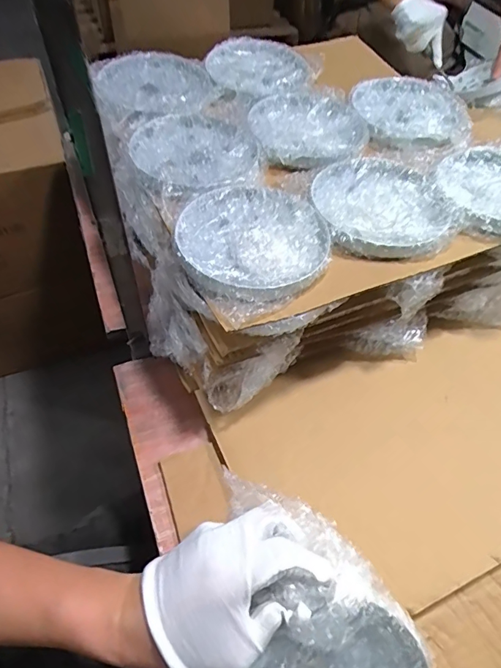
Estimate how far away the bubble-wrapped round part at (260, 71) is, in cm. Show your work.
Edges: (204, 60), (314, 78)
True size ~ 14.1 cm
Size in the image = sqrt((314 - 204)**2 + (78 - 60)**2) = 111 px
Focal length ~ 430 px
Depth = focal length * true size / size in the image = 430 * 14.1 / 111 = 54.6 cm
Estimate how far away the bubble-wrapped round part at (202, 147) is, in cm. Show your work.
Edges: (128, 152), (260, 152)
True size ~ 14.1 cm
Size in the image = 260 - 128 = 132 px
Depth = focal length * true size / size in the image = 430 * 14.1 / 132 = 45.9 cm
